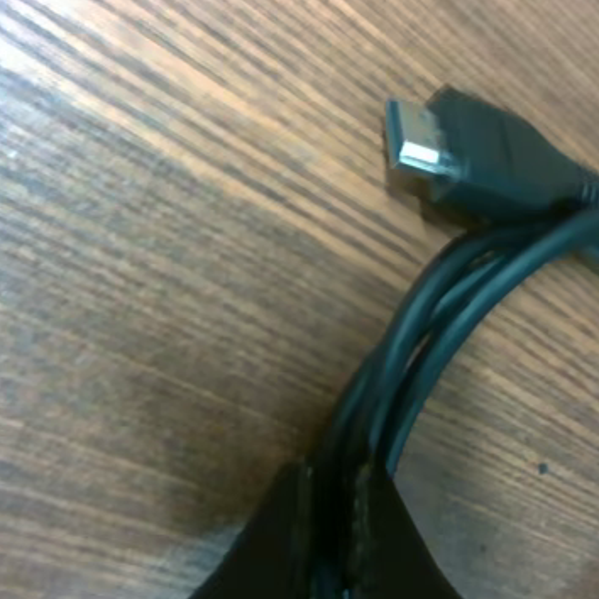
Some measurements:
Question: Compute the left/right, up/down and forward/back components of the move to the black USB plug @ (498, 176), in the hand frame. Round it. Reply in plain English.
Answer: 0.03m to the right, 0.05m up and 0.03m forward in the hand's frame.

